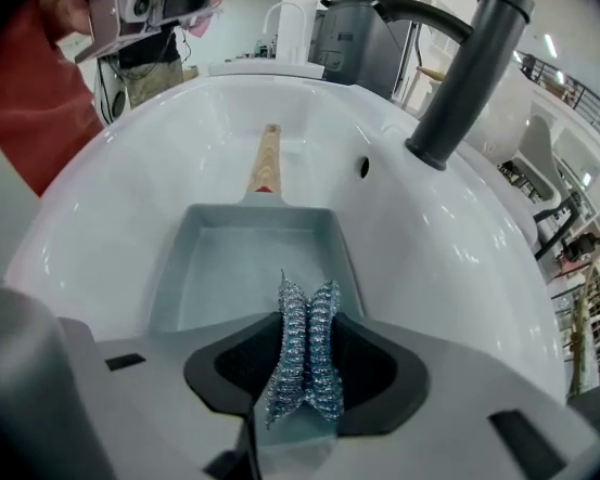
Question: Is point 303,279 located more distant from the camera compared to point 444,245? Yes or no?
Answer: Yes

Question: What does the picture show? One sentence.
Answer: A gripper holds a shiny, silvery-blue scrubber over a square grey pan with a wooden handle in a white basin.

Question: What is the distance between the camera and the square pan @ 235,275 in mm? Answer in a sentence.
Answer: The camera is 159 mm from the square pan @ 235,275.

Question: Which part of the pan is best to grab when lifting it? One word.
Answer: Handle

